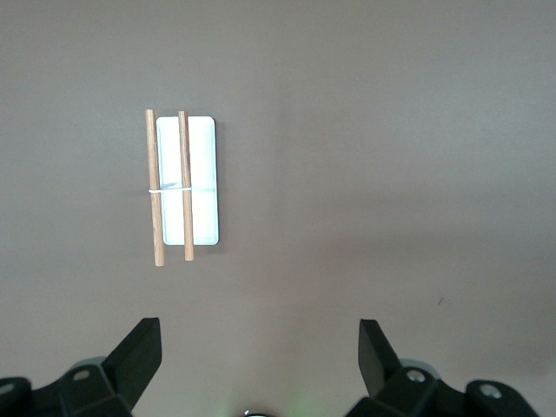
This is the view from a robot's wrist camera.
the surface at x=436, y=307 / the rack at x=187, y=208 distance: 20.8 inches
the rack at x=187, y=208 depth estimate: 21.6 inches
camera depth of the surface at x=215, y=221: 25.4 inches
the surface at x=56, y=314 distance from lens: 26.8 inches
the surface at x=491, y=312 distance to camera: 27.1 inches
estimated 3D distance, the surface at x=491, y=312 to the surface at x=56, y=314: 35.2 inches
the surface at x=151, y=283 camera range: 26.5 inches
